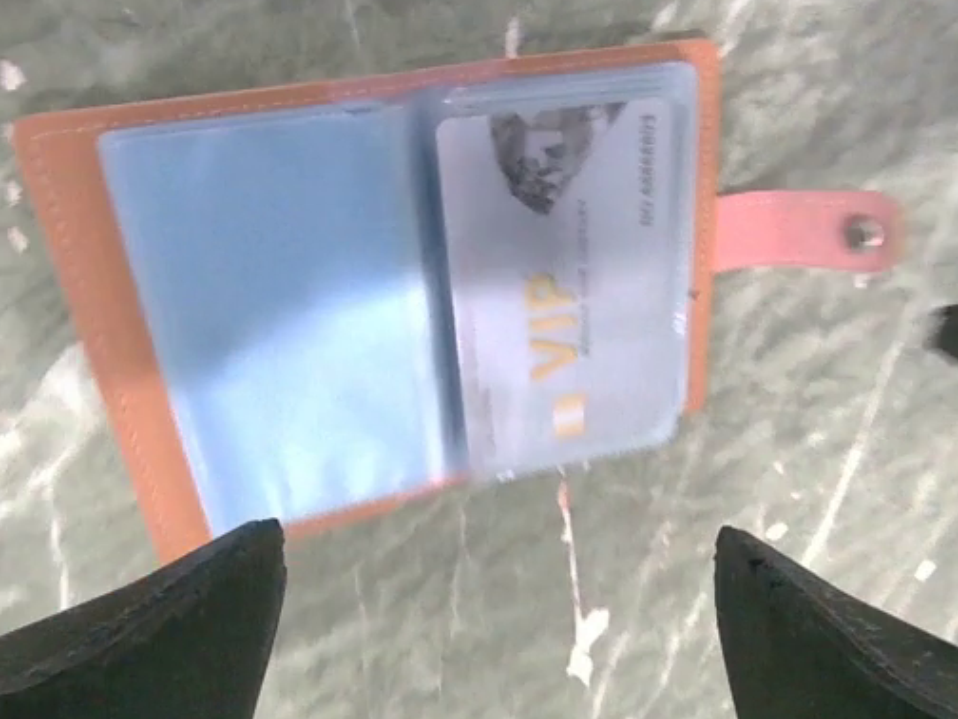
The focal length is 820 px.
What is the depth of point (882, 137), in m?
0.25
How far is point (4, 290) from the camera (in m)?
0.16
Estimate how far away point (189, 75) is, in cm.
16.1
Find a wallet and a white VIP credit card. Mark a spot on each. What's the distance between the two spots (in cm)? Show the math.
Wallet: at (388, 263), depth ≈ 18.2 cm
White VIP credit card: at (563, 191), depth ≈ 18.5 cm
Difference in the image plane ≈ 4.2 cm
Depth difference = 18.5 - 18.2 = 0.3 cm
Total distance = sqrt(difference in the image plane^2 + depth difference^2) = sqrt(4.2^2 + 0.3^2) = 4.2 cm
